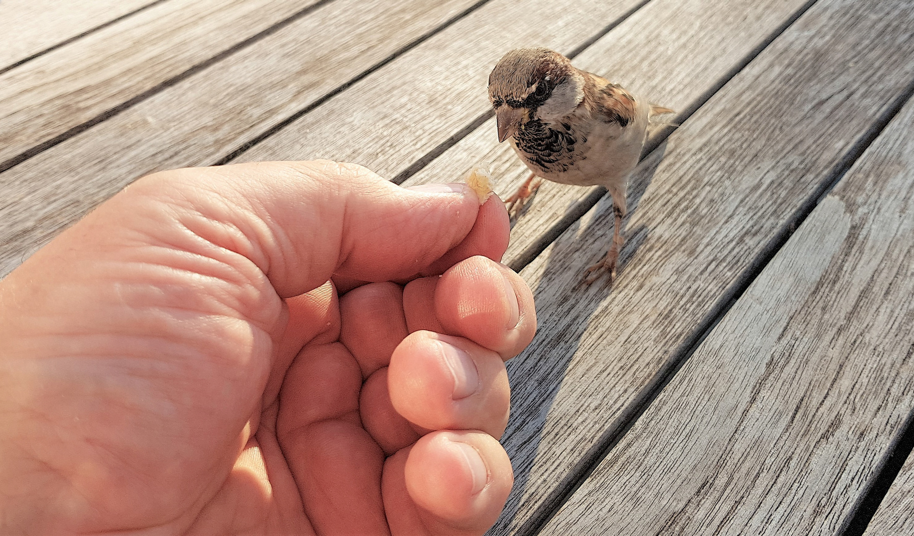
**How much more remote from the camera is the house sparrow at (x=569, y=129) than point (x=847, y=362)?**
Approx. 6.3 centimeters.

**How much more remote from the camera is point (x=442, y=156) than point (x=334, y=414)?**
Approx. 7.9 centimeters.

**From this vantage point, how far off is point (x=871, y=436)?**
Approx. 20.0 centimeters.

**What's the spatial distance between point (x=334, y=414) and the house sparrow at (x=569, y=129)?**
Approx. 15.7 centimeters.

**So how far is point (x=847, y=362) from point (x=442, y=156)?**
Approx. 16.5 centimeters.

